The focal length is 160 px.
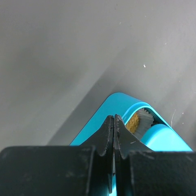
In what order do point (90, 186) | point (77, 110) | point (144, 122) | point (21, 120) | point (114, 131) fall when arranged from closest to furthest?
point (90, 186) < point (114, 131) < point (21, 120) < point (77, 110) < point (144, 122)

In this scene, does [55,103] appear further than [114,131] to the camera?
Yes

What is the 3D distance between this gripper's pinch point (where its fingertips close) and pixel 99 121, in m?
0.048

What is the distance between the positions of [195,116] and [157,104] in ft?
0.358

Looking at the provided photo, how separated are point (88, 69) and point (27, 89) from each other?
7.1cm

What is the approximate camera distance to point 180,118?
0.282 m

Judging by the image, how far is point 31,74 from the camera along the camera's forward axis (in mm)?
174

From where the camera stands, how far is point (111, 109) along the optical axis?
19.1cm

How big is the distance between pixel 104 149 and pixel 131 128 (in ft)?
0.535

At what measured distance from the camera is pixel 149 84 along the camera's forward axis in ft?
0.776

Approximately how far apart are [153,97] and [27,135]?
0.183 m

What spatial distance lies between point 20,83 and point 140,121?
16.0 cm

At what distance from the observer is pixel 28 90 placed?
0.177 metres

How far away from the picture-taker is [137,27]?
207 millimetres

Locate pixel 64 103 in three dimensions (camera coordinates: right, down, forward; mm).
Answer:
(-40, 7, 195)

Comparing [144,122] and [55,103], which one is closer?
[55,103]

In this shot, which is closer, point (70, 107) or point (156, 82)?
point (70, 107)

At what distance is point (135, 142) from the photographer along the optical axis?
0.267 feet

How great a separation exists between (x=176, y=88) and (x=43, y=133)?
8.57 inches

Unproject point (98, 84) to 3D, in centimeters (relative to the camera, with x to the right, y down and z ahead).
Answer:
(0.1, -1.7, 20.5)

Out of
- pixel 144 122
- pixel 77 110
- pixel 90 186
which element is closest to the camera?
pixel 90 186

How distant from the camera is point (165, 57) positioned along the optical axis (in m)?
0.236

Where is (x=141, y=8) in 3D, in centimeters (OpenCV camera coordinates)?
(5.7, -11.7, 20.2)

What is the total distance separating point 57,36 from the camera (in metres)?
0.175

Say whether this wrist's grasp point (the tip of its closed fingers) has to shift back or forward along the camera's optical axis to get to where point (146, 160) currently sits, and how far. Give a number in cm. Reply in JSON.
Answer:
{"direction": "back", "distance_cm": 11.7}

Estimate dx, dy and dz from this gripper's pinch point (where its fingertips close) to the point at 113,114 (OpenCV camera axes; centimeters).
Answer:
(0.3, 0.0, 3.3)

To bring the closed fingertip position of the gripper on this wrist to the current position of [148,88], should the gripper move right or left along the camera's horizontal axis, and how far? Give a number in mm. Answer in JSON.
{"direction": "right", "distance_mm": 63}
